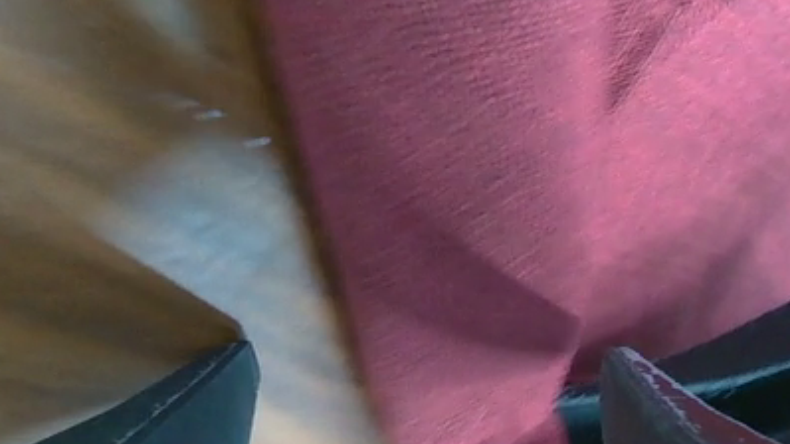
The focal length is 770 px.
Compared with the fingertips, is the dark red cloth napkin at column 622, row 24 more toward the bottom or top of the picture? top
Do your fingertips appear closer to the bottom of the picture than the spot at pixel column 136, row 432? no
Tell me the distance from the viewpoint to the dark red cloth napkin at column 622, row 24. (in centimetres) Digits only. 15.4
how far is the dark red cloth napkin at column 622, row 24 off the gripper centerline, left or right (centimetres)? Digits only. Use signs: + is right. 4.0
